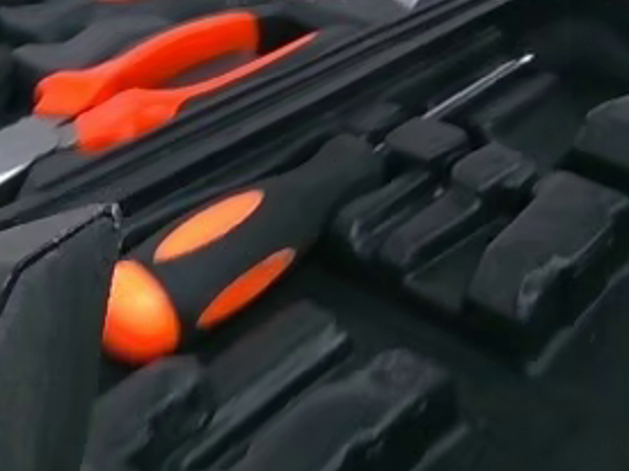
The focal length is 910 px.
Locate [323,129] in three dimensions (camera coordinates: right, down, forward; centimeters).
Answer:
(0.2, -2.8, 23.5)

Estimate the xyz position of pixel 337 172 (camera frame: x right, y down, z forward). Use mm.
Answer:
(6, -15, 214)

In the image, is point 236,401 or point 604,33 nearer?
point 236,401

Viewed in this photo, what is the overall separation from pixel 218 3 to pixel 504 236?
15.9 centimetres

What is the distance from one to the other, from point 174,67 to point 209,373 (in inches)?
4.99

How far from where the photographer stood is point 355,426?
0.155 meters

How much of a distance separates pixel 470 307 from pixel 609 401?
32mm

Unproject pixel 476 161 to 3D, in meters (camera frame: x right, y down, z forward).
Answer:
(0.040, -0.018, 0.219)

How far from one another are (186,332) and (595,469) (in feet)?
0.267

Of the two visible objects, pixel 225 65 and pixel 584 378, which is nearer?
pixel 584 378

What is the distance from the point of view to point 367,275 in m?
0.202

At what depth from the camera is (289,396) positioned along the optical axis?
0.171m

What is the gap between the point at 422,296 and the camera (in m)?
0.192

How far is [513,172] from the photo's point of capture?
21.5 centimetres

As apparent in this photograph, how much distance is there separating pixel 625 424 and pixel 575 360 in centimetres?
1.7

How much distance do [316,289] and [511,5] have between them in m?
0.151

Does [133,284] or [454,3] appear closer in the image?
[133,284]

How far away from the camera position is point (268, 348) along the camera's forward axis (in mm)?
175

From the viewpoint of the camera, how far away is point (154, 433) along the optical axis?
0.499 ft

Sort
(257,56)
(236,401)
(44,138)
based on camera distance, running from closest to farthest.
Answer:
(236,401)
(44,138)
(257,56)

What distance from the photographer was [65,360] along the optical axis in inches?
3.41

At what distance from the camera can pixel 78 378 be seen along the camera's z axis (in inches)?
3.57

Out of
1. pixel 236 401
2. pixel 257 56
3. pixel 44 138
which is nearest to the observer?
pixel 236 401
